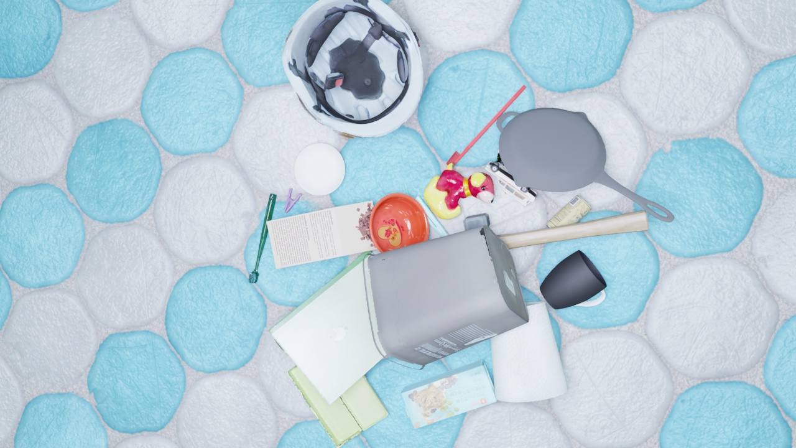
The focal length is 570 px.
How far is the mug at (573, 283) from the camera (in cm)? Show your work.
Opposite edges: (546, 301), (595, 266)
Real span ≈ 11.2 cm
Span in pixels = √((595 − 546)² + (301 − 266)²) = 60 px
Depth = focal length × real span / span in pixels = 570 × 11.2 / 60 = 106.4 cm
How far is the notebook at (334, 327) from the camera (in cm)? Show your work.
Opposite edges: (271, 335), (369, 255)
Real span ≈ 24.2 cm
Span in pixels = √((369 − 271)² + (335 − 255)²) = 127 px
Depth = focal length × real span / span in pixels = 570 × 24.2 / 127 = 108.6 cm
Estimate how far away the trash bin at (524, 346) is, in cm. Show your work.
Opposite edges: (528, 302), (528, 402)
Real span ≈ 18.3 cm
Span in pixels = 402 − 302 = 100 px
Depth = focal length × real span / span in pixels = 570 × 18.3 / 100 = 104.3 cm
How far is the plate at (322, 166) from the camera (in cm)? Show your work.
Opposite edges: (319, 143), (319, 195)
Real span ≈ 10.6 cm
Span in pixels = 195 − 143 = 52 px
Depth = focal length × real span / span in pixels = 570 × 10.6 / 52 = 116.2 cm
